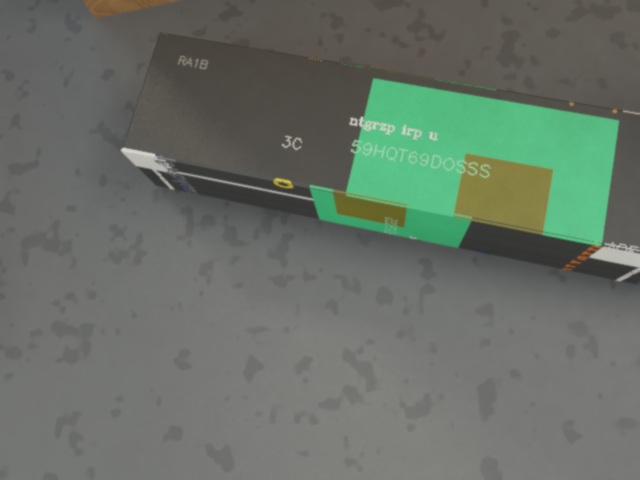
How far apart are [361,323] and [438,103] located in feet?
0.254

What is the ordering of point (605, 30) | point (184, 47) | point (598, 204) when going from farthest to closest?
point (605, 30) > point (184, 47) > point (598, 204)

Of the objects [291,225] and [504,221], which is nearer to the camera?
[504,221]

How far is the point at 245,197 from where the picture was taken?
0.225 meters

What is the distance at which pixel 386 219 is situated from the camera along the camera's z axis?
0.210 metres

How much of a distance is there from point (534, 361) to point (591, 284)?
33 mm

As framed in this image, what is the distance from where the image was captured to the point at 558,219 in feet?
0.614

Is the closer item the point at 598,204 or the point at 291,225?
the point at 598,204

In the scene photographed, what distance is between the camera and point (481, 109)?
0.198 m

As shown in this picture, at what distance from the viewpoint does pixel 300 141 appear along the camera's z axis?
7.89 inches

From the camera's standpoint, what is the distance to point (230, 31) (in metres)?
0.253

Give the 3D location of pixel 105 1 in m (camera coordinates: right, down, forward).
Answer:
(-0.084, -0.094, 0.252)

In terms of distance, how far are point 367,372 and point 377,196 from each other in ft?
0.203

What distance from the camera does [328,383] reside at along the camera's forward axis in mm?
216

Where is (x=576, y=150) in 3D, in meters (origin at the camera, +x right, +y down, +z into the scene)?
(0.077, -0.027, 0.192)

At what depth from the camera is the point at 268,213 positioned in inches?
9.17

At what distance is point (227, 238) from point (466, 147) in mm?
91

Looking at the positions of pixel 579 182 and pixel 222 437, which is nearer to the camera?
pixel 579 182

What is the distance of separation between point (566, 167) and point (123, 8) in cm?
18.1

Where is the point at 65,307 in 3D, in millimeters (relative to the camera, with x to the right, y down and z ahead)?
(-92, 24, 231)

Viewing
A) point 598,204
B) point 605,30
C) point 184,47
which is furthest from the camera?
point 605,30

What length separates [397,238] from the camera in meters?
0.226

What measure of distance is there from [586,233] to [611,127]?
3.4 cm
